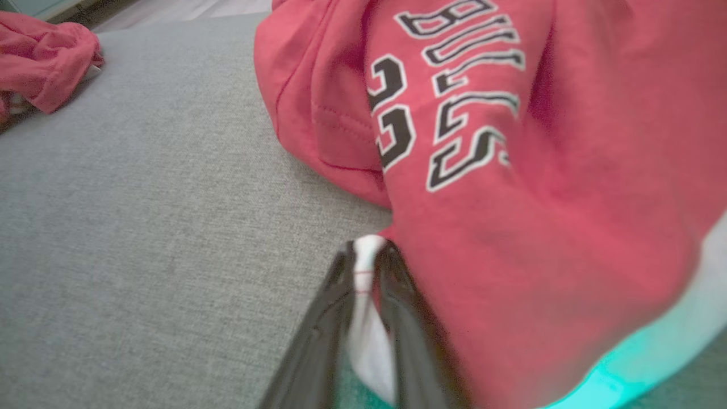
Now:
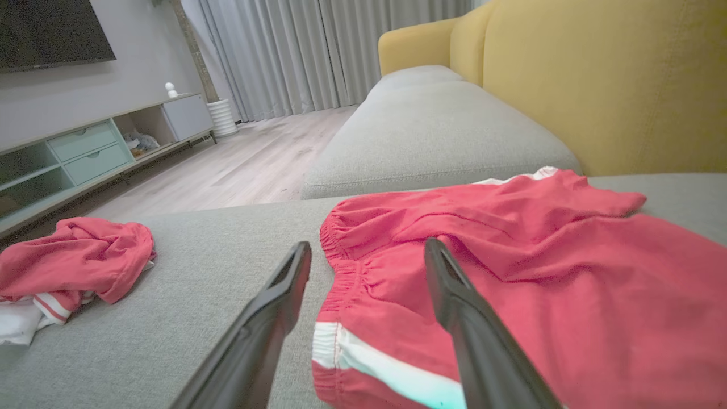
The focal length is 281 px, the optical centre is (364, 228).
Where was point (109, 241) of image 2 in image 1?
[36, 37]
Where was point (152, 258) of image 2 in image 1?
[99, 63]
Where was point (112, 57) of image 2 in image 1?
out of view
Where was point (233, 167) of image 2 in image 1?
[212, 2]
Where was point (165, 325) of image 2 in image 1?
[112, 132]
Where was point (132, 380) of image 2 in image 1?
[71, 192]
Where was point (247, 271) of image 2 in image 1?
[220, 73]
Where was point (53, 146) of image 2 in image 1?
out of view
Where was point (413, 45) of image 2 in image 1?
out of view
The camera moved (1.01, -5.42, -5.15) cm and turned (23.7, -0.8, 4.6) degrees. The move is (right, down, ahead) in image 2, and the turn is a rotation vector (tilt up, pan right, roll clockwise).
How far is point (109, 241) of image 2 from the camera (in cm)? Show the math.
Match in image 1: (36, 37)
Lens distortion: too large to triangulate
Estimated depth ≈ 31.9 cm
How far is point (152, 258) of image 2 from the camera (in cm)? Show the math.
Match in image 1: (99, 63)
Lens distortion: too large to triangulate
Estimated depth ≈ 32.3 cm
